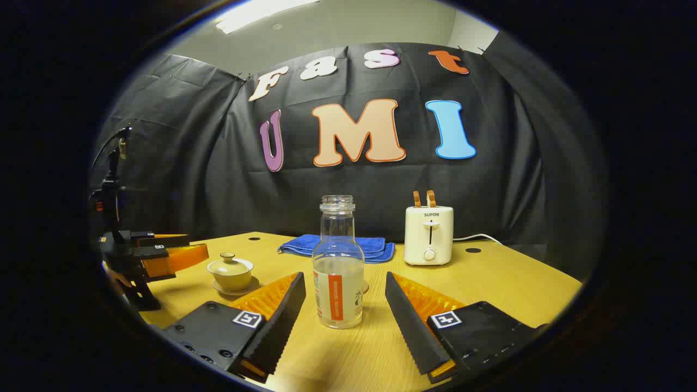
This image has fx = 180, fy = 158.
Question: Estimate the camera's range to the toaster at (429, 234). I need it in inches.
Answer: About 14 inches.

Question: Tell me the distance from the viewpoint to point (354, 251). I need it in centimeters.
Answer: About 17 centimeters.

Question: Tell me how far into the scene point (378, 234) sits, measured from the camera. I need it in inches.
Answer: About 24 inches.

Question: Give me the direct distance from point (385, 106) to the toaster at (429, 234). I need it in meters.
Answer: About 0.54 meters.

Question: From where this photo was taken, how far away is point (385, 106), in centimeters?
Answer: About 57 centimeters.

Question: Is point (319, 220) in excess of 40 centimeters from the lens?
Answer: Yes.

